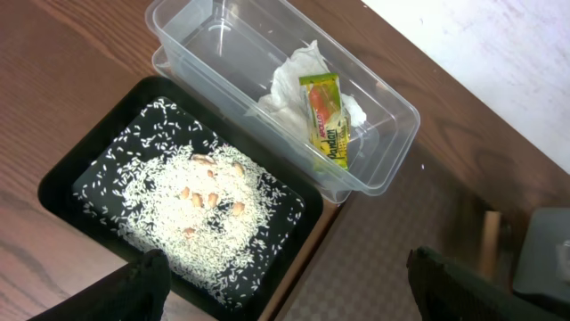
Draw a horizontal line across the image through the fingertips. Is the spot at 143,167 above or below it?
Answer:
above
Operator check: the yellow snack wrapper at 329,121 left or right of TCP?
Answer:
right
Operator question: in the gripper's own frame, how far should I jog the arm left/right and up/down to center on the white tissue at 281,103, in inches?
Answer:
0.3 left, 1.3 down
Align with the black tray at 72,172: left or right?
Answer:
left
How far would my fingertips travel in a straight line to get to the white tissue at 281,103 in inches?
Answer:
12.9
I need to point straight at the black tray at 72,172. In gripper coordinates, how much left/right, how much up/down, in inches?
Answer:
9.7 left, 3.3 down
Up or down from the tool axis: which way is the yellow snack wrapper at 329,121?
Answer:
down
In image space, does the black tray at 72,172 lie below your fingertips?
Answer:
no
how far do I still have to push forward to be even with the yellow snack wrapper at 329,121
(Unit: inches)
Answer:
12.1
